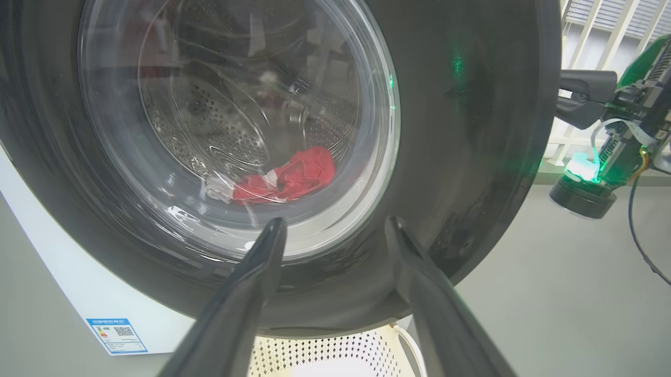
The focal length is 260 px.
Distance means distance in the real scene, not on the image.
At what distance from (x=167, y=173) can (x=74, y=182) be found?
0.099 metres

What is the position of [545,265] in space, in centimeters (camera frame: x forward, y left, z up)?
(79.1, -67.0, -26.2)

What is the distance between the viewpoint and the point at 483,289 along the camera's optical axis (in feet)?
2.263

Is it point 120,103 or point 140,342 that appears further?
point 140,342

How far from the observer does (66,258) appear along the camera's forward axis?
335mm

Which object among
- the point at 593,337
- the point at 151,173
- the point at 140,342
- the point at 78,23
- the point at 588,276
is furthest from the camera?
the point at 588,276

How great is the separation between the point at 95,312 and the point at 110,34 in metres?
0.423

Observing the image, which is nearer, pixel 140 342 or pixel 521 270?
pixel 140 342

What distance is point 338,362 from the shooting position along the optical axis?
1.604 ft

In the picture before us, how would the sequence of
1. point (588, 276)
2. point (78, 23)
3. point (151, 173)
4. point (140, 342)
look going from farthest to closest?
point (588, 276) > point (140, 342) > point (151, 173) > point (78, 23)

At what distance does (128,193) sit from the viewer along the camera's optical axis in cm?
30.6

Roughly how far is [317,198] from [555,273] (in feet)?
2.779

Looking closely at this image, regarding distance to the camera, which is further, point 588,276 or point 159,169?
point 588,276

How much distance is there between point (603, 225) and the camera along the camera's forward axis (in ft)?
3.334

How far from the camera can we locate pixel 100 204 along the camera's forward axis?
283 millimetres

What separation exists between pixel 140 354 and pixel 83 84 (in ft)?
1.638

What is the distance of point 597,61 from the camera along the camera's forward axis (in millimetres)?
1238

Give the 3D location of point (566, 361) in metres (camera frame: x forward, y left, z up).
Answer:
(0.524, -0.505, -0.390)

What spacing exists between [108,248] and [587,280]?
3.774ft

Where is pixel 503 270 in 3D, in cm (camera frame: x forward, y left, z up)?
(75.9, -50.6, -26.4)

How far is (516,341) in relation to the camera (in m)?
0.559

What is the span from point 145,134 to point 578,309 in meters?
1.034

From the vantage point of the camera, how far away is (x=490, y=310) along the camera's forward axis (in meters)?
0.628
